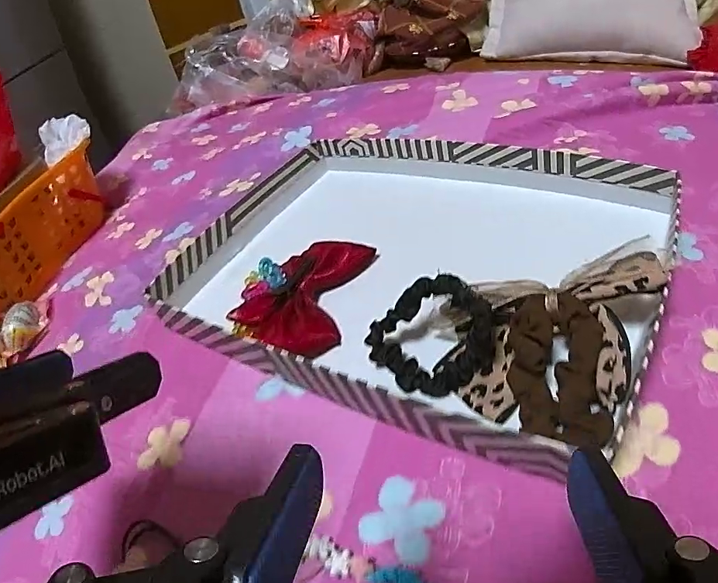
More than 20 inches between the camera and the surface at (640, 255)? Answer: No.
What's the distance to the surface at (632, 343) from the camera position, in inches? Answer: 8.5
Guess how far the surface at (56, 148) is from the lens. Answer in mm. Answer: 525
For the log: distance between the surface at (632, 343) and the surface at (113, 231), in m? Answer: 0.600
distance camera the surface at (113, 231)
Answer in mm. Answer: 574
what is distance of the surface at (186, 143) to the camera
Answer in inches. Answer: 28.4
